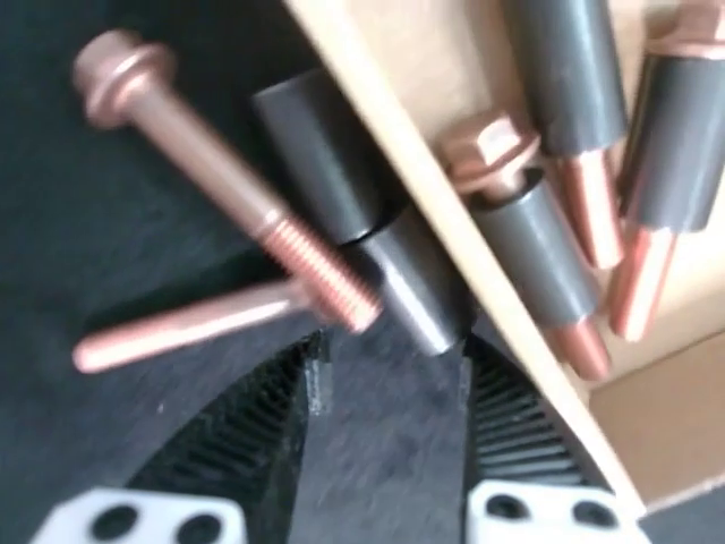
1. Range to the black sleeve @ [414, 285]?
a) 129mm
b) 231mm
a)
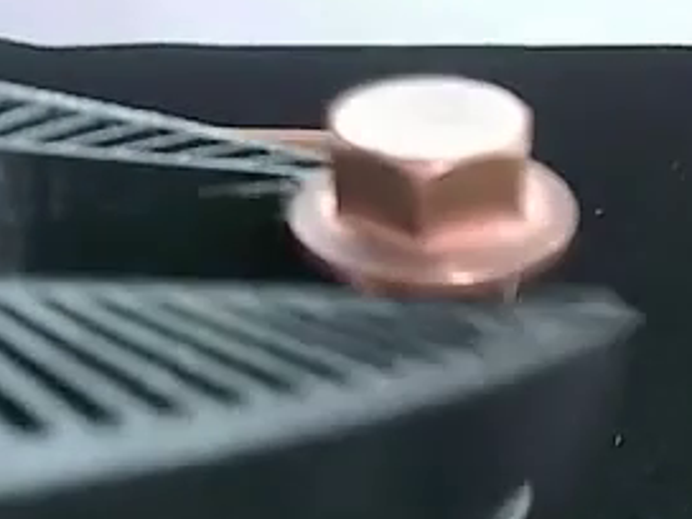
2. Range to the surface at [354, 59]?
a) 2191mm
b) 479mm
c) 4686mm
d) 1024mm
b)
